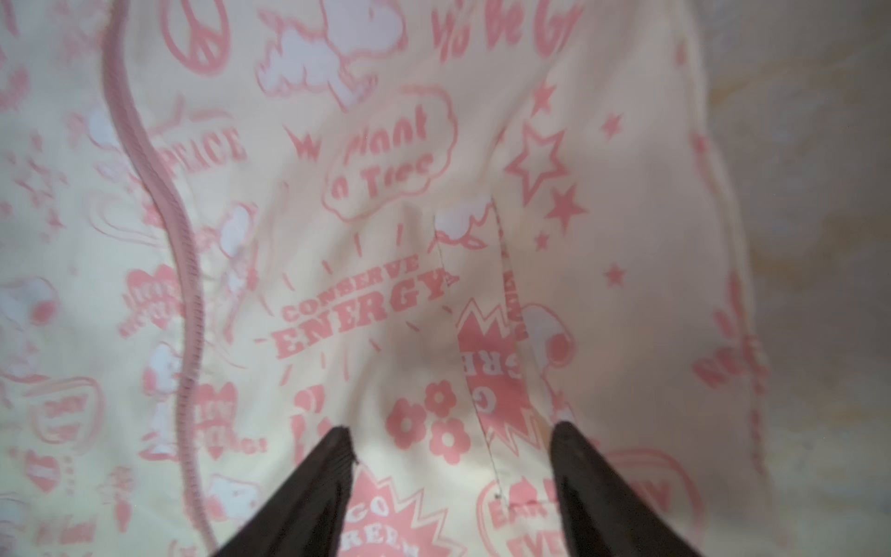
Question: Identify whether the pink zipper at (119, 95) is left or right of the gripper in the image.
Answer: left

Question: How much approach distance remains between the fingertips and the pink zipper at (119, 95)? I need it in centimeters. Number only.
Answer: 9.1

